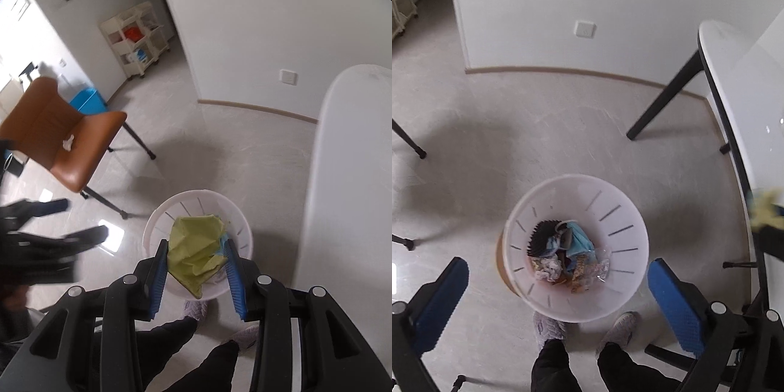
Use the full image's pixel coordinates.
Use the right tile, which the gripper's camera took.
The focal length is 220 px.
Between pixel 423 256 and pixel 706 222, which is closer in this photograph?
pixel 423 256

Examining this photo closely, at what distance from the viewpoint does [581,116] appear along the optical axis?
109.3 cm

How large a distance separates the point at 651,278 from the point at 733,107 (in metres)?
0.274

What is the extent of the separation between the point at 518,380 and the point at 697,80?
2.018 meters

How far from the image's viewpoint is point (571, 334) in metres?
0.771

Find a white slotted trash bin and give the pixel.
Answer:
[620, 216]

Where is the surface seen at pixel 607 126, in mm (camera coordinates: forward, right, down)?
(1115, 109, -360)

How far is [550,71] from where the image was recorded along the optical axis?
3.742 feet

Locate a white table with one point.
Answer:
[739,80]

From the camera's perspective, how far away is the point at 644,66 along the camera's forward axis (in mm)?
1164

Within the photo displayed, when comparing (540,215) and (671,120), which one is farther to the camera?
(671,120)

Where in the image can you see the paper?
(766,209)

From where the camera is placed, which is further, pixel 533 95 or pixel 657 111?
pixel 533 95

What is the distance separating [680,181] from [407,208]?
1349 millimetres

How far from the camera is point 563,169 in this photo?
975mm

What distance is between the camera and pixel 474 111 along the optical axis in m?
0.954

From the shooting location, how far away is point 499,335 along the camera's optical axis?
2.297 feet

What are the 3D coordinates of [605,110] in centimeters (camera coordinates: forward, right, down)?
(114.8, 10.3, -46.4)

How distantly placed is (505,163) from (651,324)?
0.971 meters

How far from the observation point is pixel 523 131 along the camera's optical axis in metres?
0.984
